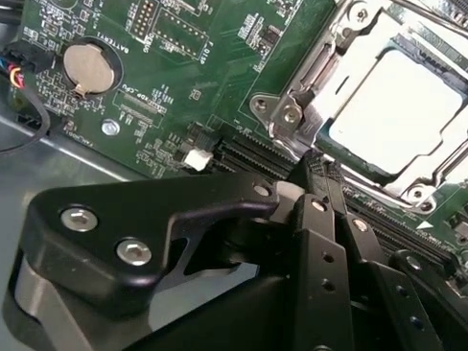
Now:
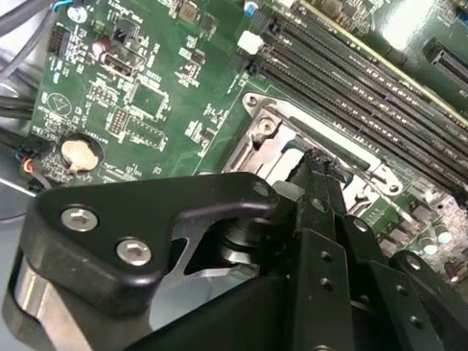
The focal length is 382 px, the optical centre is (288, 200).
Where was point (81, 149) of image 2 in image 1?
[92, 62]
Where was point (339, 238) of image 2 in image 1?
on the gripper
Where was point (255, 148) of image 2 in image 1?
[339, 52]
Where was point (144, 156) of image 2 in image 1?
[178, 73]
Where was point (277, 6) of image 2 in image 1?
out of view
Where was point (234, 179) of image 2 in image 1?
on the gripper
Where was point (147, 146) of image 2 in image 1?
[183, 56]
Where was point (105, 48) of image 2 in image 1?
out of view
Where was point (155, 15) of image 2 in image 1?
out of view
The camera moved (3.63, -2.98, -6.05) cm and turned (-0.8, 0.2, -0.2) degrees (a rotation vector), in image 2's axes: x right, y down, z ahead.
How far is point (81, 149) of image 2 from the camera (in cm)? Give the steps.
In image 1: (92, 62)
Lens distortion: small
Corrected for the turn = (92, 62) rotated by (0.8, -0.2, 0.2) degrees = (90, 55)
Shift in y = 55 - 149 = -94 px
Pixels from centre = 55 - 200 = -145 px
Depth = (focal length * move down - pixels from centre * move ahead) / shift = (382 * (-2.98) - (-145) * (-6.05)) / (-94) = (-1138.36 - 877.25) / (-94) = -2015.61 / (-94) = 21.4 cm
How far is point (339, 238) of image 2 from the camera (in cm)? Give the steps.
In image 1: it moves with the camera, so can't triangulate
Depth ~ 11.9 cm
